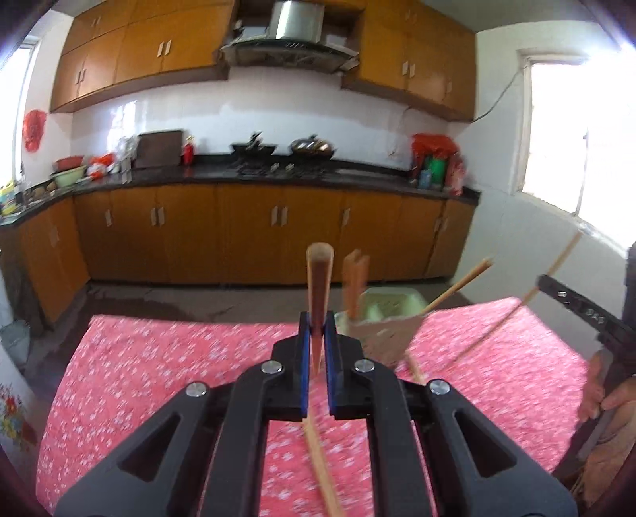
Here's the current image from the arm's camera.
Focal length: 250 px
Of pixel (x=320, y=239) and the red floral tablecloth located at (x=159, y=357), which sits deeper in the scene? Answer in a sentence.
Between pixel (x=320, y=239) and the red floral tablecloth located at (x=159, y=357), the more distant from the lens is pixel (x=320, y=239).

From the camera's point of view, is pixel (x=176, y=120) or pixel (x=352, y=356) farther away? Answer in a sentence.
Of pixel (x=352, y=356) and pixel (x=176, y=120), the one farther from the camera is pixel (x=176, y=120).

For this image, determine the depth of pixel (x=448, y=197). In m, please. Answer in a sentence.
The distance from the camera to pixel (x=448, y=197) is 1.61 metres.

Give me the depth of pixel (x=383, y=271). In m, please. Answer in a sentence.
The camera sees pixel (x=383, y=271) at a depth of 1.79 metres.

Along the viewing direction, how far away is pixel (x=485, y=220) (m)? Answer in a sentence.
The camera sees pixel (x=485, y=220) at a depth of 1.61 metres.

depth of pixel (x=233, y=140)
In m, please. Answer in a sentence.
The distance between the lens and pixel (x=233, y=140) is 1.66 metres.

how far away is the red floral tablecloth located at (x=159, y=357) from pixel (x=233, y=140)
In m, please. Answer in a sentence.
The red floral tablecloth located at (x=159, y=357) lies at a distance from pixel (x=233, y=140) of about 1.76 metres.

